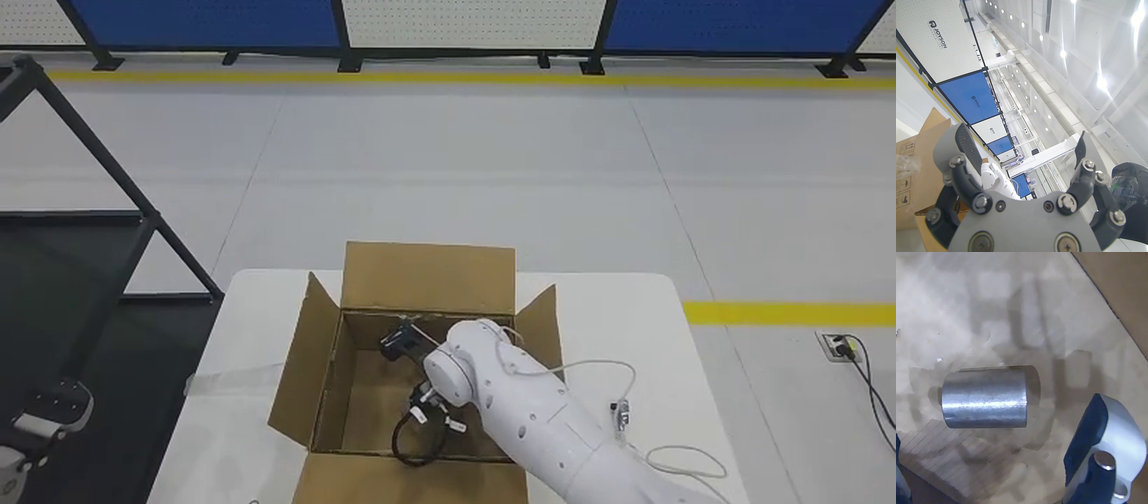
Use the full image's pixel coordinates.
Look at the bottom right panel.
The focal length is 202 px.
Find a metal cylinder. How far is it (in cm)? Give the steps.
Pixel: (985, 402)
Edges: (941, 399), (1027, 397)
Size in pixels = √((1027 − 941)² + (399 − 397)²) = 86 px
Real size ≈ 5.4 cm
Distance = focal length × real size ÷ size in pixels = 202 × 5.4 ÷ 86 = 12.7 cm
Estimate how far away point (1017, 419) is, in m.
0.127
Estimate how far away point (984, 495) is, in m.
0.207
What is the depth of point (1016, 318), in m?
0.133
